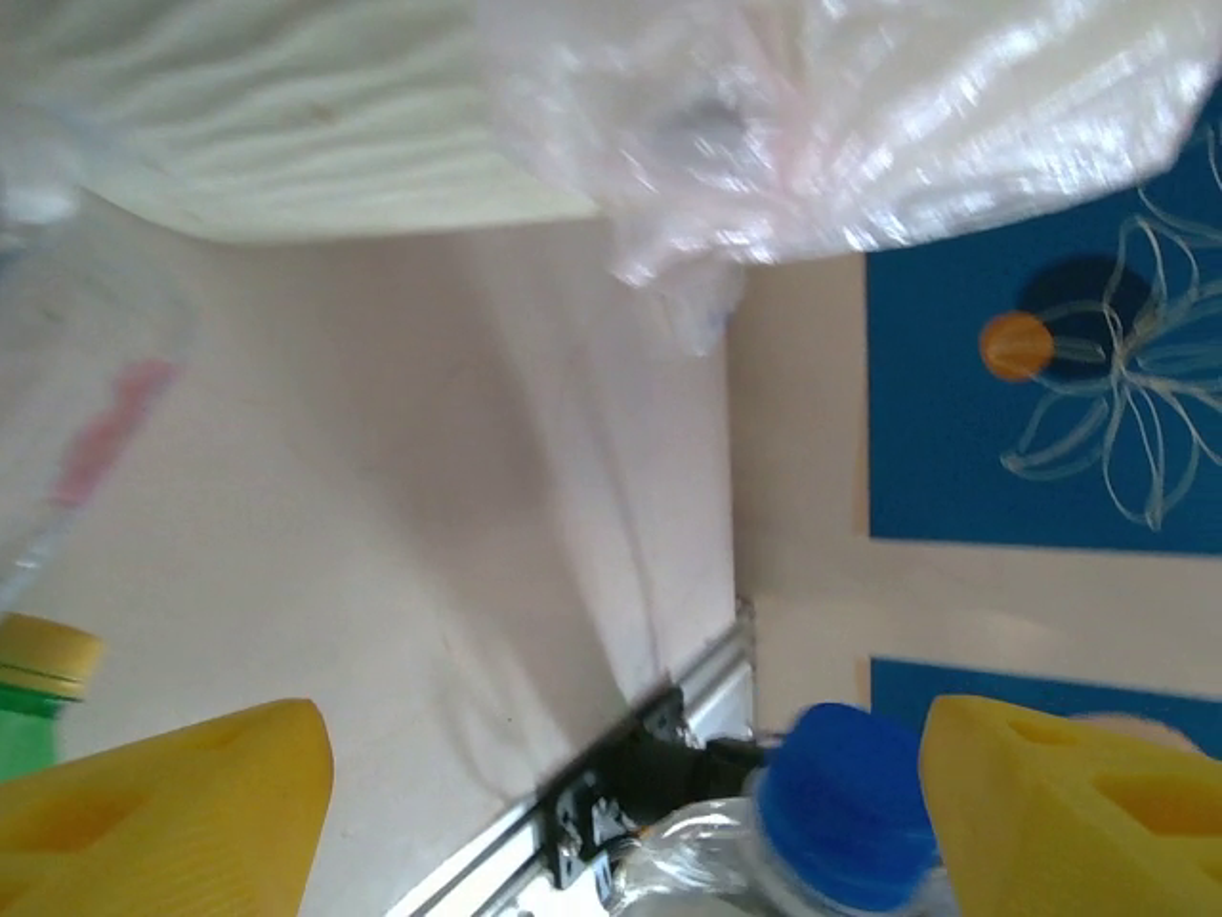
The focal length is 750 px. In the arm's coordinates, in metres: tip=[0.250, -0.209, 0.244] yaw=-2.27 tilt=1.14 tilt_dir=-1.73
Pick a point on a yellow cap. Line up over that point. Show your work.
Yellow cap: at (42, 656)
Spot straight below the gripper: left of the picture
Error right in the picture: about 0.018 m
Error up in the picture: about -0.012 m
Picture right, in the arm's axes = (cos(yaw), sin(yaw)) = (cos(-2.27), sin(-2.27)) = (-0.644, -0.765)
Picture up, in the arm's axes = (-sin(yaw), cos(yaw)) = (0.765, -0.644)
Move = error right * picture right + error up * picture up = 0.018 * (-0.644, -0.765) + (-0.012) * (0.765, -0.644) = (-0.021, -0.006) m
Goal = tip + move = (0.250, -0.209) + (-0.021, -0.006) = (0.229, -0.215) m
Distance to move = sqrt((-0.021)^2 + (-0.006)^2) = 0.022 m
Lined up before moving (within 0.02 m)? 0.022 >= 0.02, so no
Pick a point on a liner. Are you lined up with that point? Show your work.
Liner: at (860, 134)
Spot straight below the gripper: left of the picture
Error right in the picture: about 0.046 m
Error up in the picture: about 0.091 m
Picture right, in the arm's axes = (cos(yaw), sin(yaw)) = (cos(-2.27), sin(-2.27)) = (-0.644, -0.765)
Picture up, in the arm's axes = (-sin(yaw), cos(yaw)) = (0.765, -0.644)
Move = error right * picture right + error up * picture up = 0.046 * (-0.644, -0.765) + 0.091 * (0.765, -0.644) = (0.040, -0.094) m
Goal = tip + move = (0.250, -0.209) + (0.040, -0.094) = (0.290, -0.303) m
Distance to move = sqrt(0.040^2 + (-0.094)^2) = 0.102 m
Lined up (within 0.02 m)? 0.102 >= 0.02, so no
